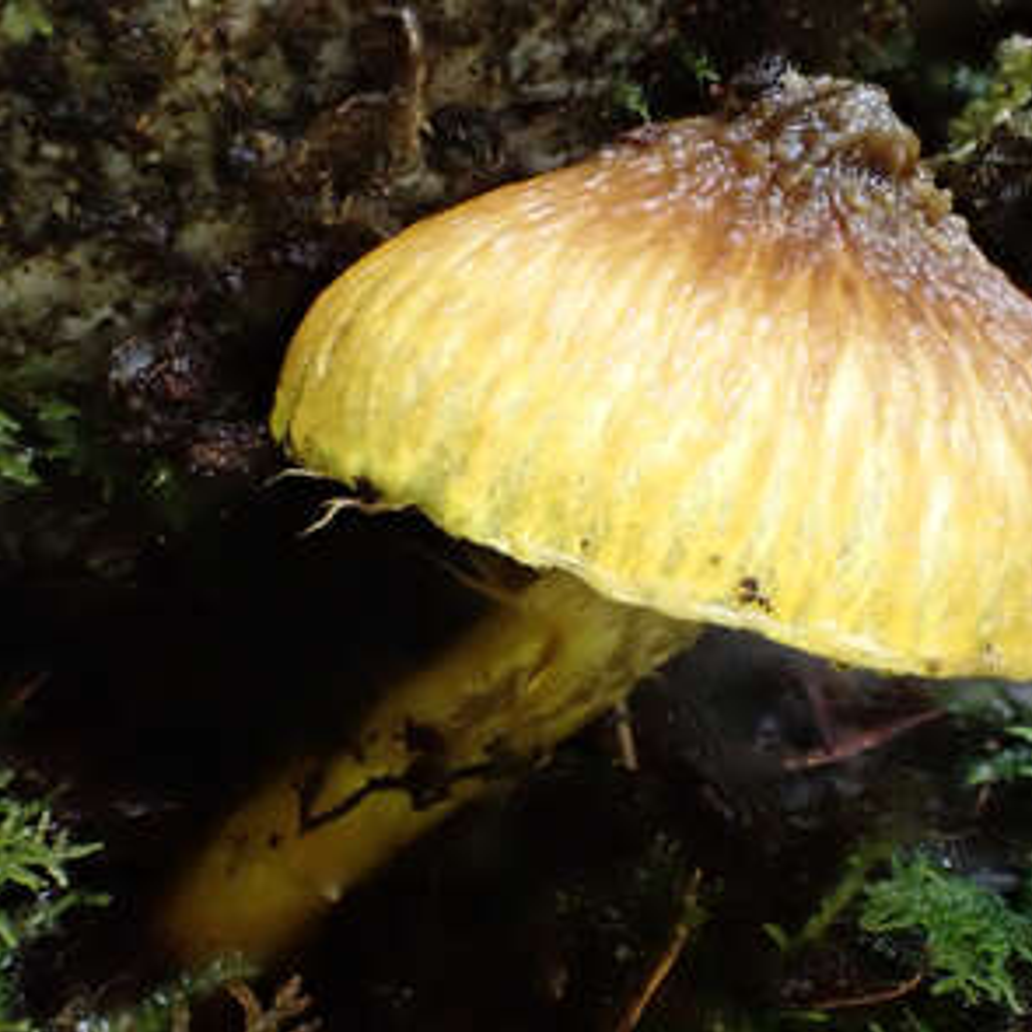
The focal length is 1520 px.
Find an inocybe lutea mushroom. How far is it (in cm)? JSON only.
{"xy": [697, 460], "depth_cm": 4.0}
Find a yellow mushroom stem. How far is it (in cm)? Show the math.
Pixel: (414, 764)
Endpoints: (169, 946), (645, 610)
Span in the image = √((645 - 169)² + (946 - 610)²) = 583 px
True span ≈ 2.2 cm
Distance from the camera = focal length × true span / span in the image = 1520 × 2.2 / 583 = 5.7 cm
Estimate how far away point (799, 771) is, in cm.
7.3
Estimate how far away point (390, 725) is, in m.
0.057
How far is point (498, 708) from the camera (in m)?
0.055
